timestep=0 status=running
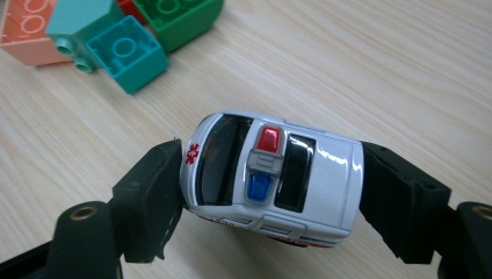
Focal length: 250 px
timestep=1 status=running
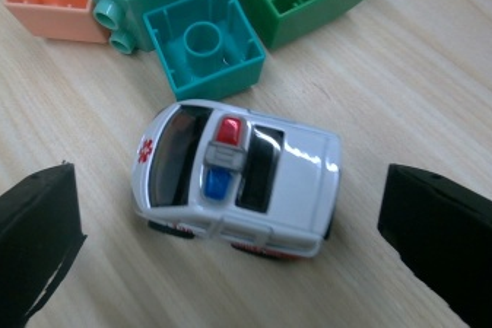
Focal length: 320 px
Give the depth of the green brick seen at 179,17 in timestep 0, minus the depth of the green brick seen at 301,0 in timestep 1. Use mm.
37

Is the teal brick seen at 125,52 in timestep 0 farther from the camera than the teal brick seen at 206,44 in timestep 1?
yes

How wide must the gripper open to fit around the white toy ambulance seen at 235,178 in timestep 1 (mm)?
32

